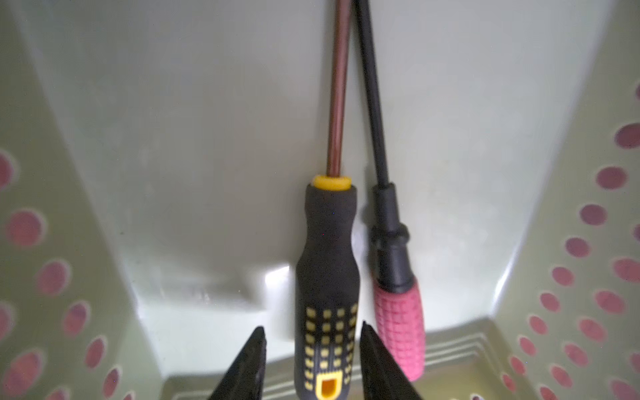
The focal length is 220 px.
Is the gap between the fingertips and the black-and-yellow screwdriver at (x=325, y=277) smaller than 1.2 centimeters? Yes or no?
No.

